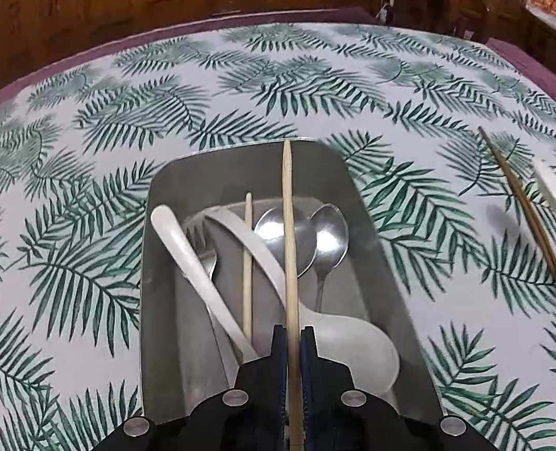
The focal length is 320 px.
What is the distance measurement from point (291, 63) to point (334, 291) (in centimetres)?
35.5

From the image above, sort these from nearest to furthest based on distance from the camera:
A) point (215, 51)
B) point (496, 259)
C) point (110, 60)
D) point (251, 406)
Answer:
point (251, 406)
point (496, 259)
point (215, 51)
point (110, 60)

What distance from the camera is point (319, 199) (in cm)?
23.7

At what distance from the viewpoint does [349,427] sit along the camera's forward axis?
6.5 centimetres

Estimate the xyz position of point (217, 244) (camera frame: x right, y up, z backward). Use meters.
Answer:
(-0.042, -0.013, -0.221)

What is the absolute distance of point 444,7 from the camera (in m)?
0.610

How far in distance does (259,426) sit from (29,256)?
0.272m

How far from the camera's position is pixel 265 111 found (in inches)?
13.07

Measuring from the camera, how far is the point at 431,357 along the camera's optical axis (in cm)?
16.7

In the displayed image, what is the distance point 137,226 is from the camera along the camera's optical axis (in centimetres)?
23.9

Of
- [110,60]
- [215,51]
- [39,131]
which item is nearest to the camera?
[39,131]

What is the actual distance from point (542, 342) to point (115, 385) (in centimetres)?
29.7

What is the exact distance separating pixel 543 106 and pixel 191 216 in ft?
2.002

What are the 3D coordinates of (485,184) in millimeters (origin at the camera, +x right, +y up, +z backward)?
(199, 44, -261)

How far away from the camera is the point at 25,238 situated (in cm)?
23.9

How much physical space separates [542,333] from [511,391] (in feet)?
0.188

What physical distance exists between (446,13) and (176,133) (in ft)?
2.508

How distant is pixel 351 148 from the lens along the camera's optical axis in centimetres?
28.9

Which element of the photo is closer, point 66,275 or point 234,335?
point 234,335

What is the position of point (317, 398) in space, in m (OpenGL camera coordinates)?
(0.010, -0.046, -0.076)

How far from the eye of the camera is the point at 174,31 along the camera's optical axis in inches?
36.77

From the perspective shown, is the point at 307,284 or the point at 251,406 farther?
the point at 307,284

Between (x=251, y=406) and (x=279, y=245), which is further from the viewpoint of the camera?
(x=279, y=245)
